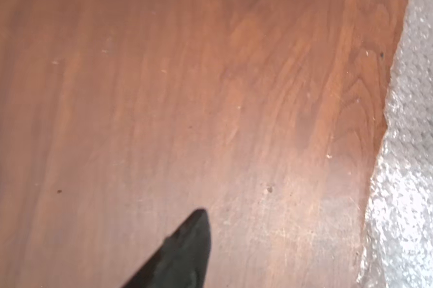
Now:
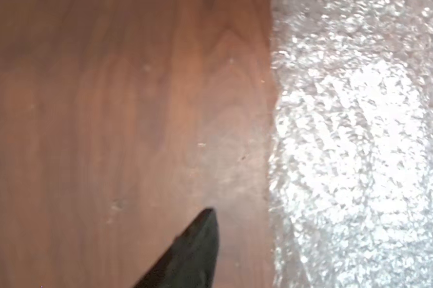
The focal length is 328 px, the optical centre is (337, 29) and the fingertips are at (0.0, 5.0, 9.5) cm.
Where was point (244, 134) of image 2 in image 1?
[356, 155]
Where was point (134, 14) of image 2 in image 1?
[308, 59]
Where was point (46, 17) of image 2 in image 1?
[262, 52]
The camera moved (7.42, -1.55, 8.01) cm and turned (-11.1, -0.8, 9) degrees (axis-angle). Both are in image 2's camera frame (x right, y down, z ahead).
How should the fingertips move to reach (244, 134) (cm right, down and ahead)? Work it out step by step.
In image 1: (356, 155)
Lens distortion: small
With the camera's turn undone = (356, 155) rotated by (11.1, 0.8, -9) degrees = (373, 82)
Shift in x = 373 − 244 = 129 px
Pixels from centre = 373 − 337 = 36 px
Depth = (focal length × move right − pixels from centre × move ahead) ÷ shift = (328 × 7.42 − 36 × 8.01) ÷ 129 = (2433.76 − 288.36) ÷ 129 = 2145.4 ÷ 129 = 16.6 cm
Right of the camera ≈ -4.7 cm
Down from the camera ≈ 5.0 cm
From the fingertips = (right, down, depth) − fingertips = (-4.7, 5.0, 16.6) − (0.0, 5.0, 9.5) = (-4.7, 0.0, 7.1) cm
If I closed now, would that point be between the fingertips? no
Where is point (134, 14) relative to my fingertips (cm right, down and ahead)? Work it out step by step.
In image 1: (308, 59)
Lens distortion: small
With the camera's turn undone = (308, 59) rotated by (11.1, 0.8, -9) degrees = (313, -1)
Shift in x = 313 − 134 = 179 px
Pixels from centre = 313 − 337 = -24 px
Depth = (focal length × move right − pixels from centre × move ahead) ÷ shift = (328 × 7.42 − (-24) × 8.01) ÷ 179 = (2433.76 − (-192.24)) ÷ 179 = 2626 ÷ 179 = 14.7 cm
Right of the camera = (x − centre x) × depth ÷ focal length = (134 − 337) × 14.7 ÷ 328 = -9.1 cm
Down from the camera = (y − centre y) × depth ÷ focal length = (14 − 29) × 14.7 ÷ 328 = -0.7 cm
From the fingertips = (right, down, depth) − fingertips = (-9.1, -0.7, 14.7) − (0.0, 5.0, 9.5) = (-9.1, -5.7, 5.2) cm
If I closed now, would that point be between the fingertips? no
